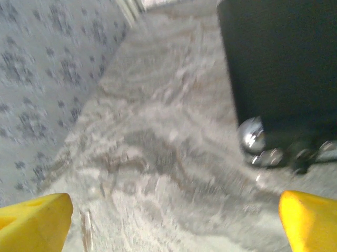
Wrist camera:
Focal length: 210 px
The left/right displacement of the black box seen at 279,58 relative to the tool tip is 3.2 inches right.
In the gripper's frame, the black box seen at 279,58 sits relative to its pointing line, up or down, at 2.0 inches up.
